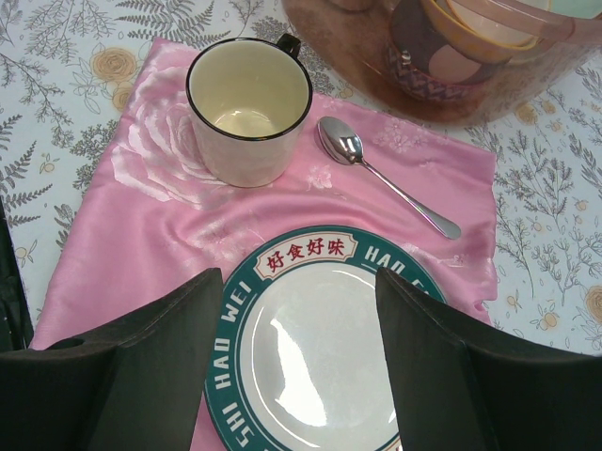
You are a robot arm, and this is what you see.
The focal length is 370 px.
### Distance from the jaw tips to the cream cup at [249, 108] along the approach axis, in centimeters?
Roughly 21.9 centimetres ahead of the tips.

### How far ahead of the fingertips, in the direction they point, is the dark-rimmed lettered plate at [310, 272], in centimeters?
8.7 centimetres from the fingertips.

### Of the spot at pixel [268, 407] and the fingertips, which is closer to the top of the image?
The fingertips are nearer the top of the image than the spot at pixel [268, 407].

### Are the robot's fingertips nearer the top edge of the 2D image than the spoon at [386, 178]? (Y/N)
N.

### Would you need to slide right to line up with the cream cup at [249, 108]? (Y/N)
N.

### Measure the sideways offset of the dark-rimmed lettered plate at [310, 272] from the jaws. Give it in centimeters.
Something like 0.9 centimetres right.

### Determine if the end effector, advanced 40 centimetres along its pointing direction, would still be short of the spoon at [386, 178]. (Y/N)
N.

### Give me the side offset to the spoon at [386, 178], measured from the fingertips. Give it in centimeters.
Best guess: 8.1 centimetres right.

